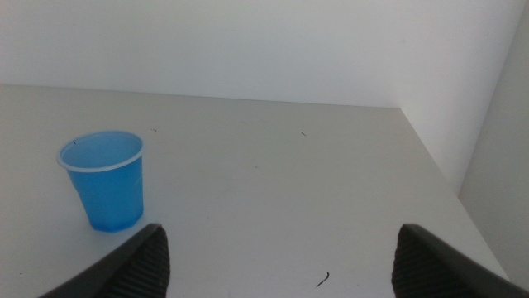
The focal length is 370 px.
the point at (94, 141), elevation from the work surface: 7 cm
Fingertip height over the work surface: 16 cm
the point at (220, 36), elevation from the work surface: 11 cm
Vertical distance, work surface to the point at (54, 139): 0 cm
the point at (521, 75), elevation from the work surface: 9 cm
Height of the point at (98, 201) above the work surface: 4 cm
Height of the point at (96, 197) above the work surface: 4 cm
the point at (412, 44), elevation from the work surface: 11 cm
